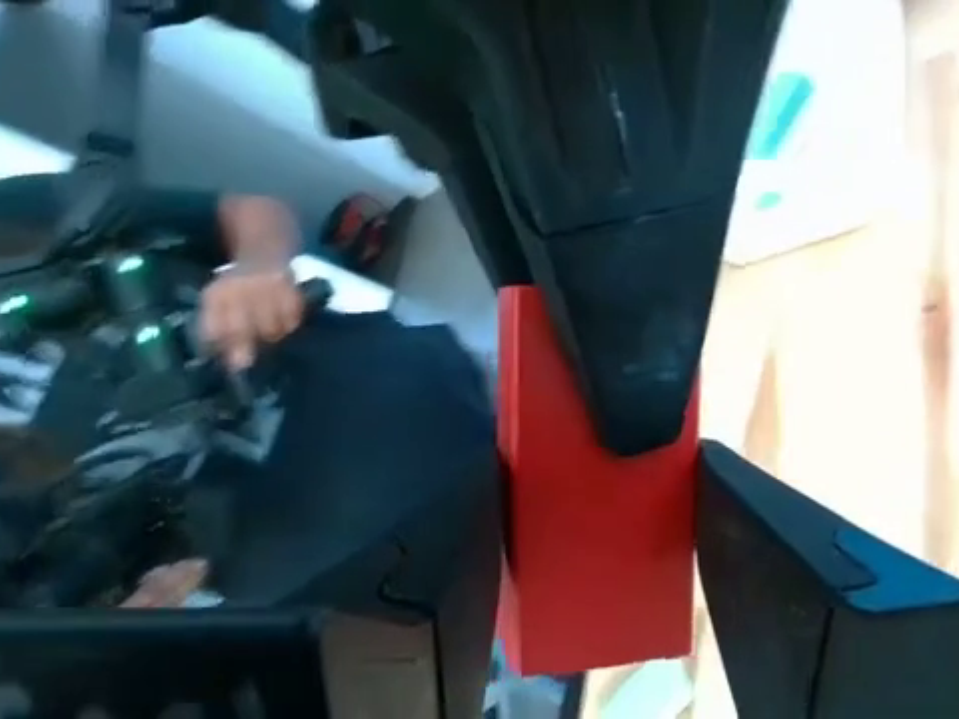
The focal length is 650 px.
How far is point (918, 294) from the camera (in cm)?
34.8
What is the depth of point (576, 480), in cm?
9.5
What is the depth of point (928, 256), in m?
0.352
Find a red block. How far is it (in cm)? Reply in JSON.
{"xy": [598, 572], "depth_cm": 9.8}
